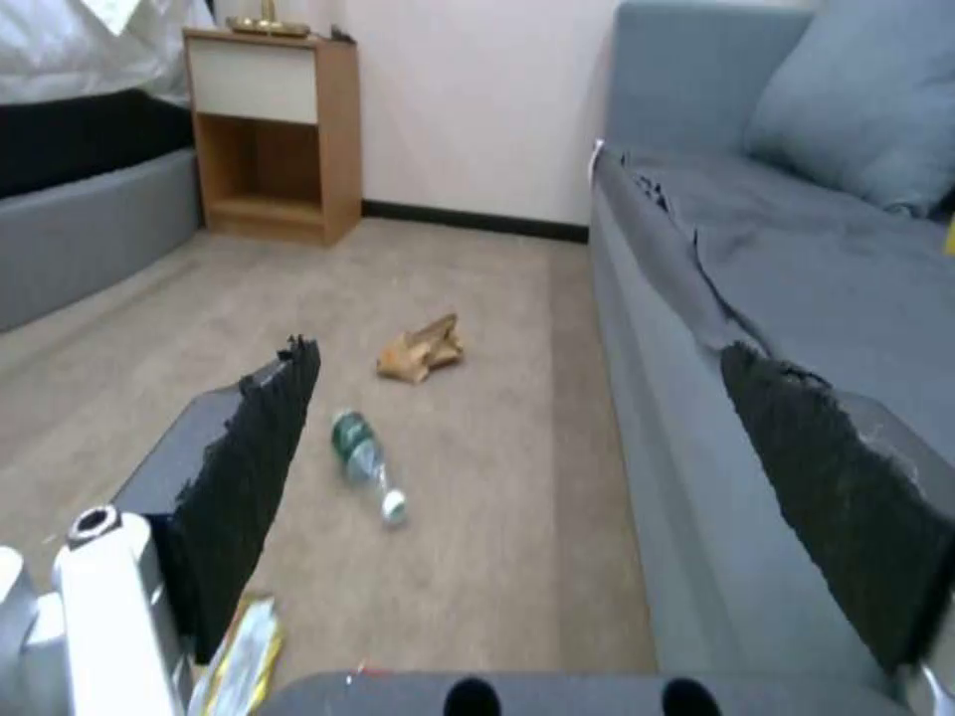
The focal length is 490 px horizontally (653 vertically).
Question: Measure the width of the nightstand from the image. In centimetres, please. Reply in plain English.
Answer: roughly 49.1cm

Question: checking depth order, the nightstand or the bottle nearer the camera? Reply in plain English.
Answer: The bottle is closest.

Question: need distance the bottle near (356,444) to the nightstand near (303,110)
In centimetres, please. Reply in plain English.
Answer: I'd say 98.2cm.

